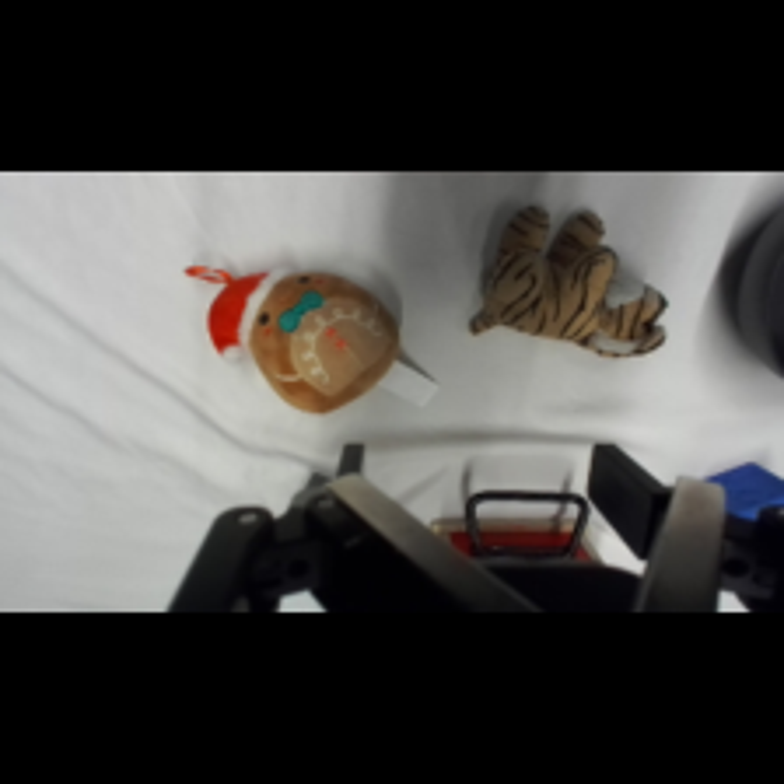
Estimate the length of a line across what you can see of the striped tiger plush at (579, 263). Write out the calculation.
True size ≈ 9.5 cm
Opposite edges: (567, 338), (588, 214)
Size in the image = √((588 - 567)² + (338 - 214)²) = 126 px
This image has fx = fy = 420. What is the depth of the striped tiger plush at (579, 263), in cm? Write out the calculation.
Depth = focal length · true size / size in the image = 420 · 9.5 / 126 = 31.7 cm
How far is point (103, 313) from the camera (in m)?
0.352
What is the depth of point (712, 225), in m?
0.332
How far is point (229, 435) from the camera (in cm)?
38.7
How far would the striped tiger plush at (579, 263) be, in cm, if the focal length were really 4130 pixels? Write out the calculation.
Depth = focal length · true size / size in the image = 4130 · 9.5 / 126 = 311.4 cm
